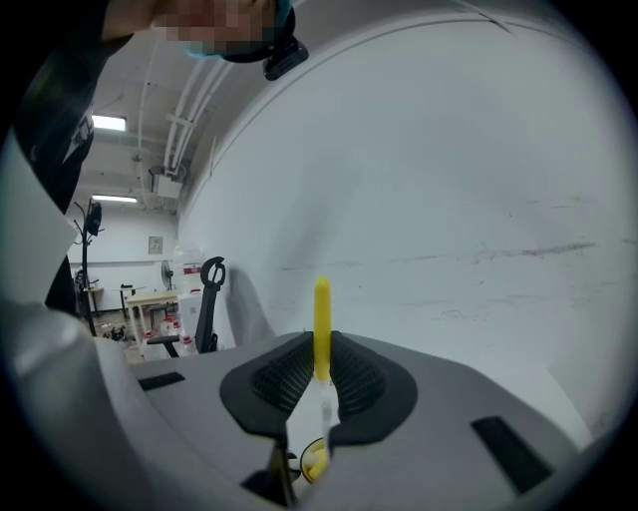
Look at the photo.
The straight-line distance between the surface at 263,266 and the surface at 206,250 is 106.8cm.
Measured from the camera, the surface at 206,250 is 129.0cm away.
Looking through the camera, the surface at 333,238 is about 45.9cm away.
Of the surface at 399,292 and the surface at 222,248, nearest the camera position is the surface at 399,292.
